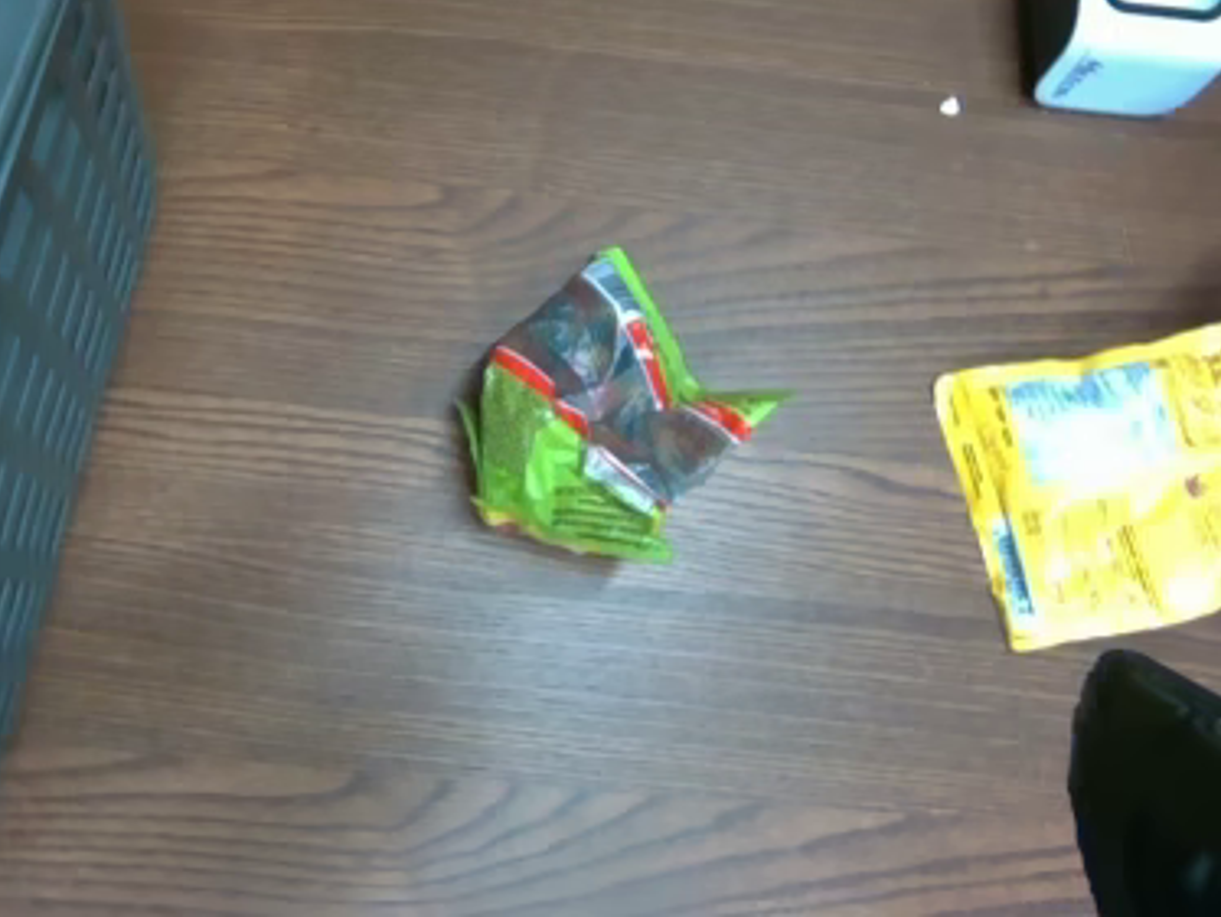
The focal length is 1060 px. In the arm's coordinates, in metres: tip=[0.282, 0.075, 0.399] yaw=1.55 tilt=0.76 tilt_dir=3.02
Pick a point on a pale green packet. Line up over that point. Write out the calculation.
Pale green packet: at (602, 429)
Spot straight below the gripper: (405, 671)
Offset right in the image: about 0.085 m
Offset up in the image: about 0.107 m
Image right, in the arm's axes = (cos(yaw), sin(yaw)) = (cos(1.55), sin(1.55)) = (0.021, 1.000)
Image up, in the arm's axes = (-sin(yaw), cos(yaw)) = (-1.000, 0.021)
Move = offset right * image right + offset up * image up = 0.085 * (0.021, 1.000) + 0.107 * (-1.000, 0.021) = (-0.105, 0.087) m
Target = tip + move = (0.282, 0.075) + (-0.105, 0.087) = (0.177, 0.162) m
Length of the move = sqrt((-0.105)^2 + 0.087^2) = 0.136 m
Lined up before the move (within 0.02 m)? 0.136 >= 0.02, so no
